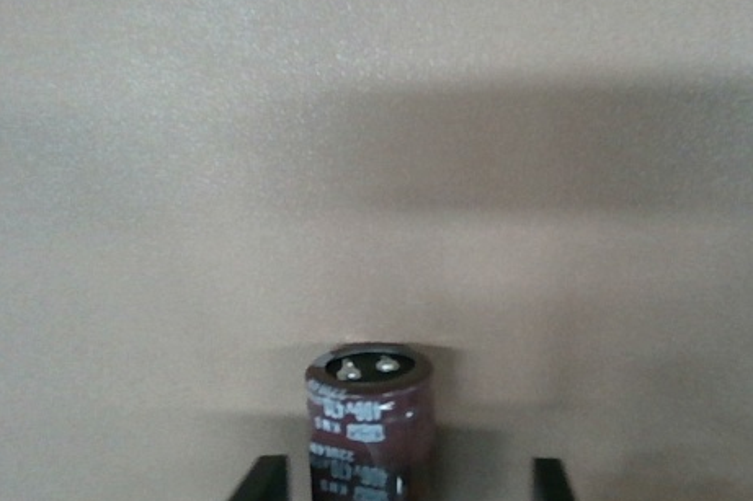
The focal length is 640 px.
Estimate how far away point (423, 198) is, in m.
0.155
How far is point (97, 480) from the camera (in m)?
0.178
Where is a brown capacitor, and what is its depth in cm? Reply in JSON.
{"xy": [369, 485], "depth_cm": 14.2}
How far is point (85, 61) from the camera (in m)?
0.151
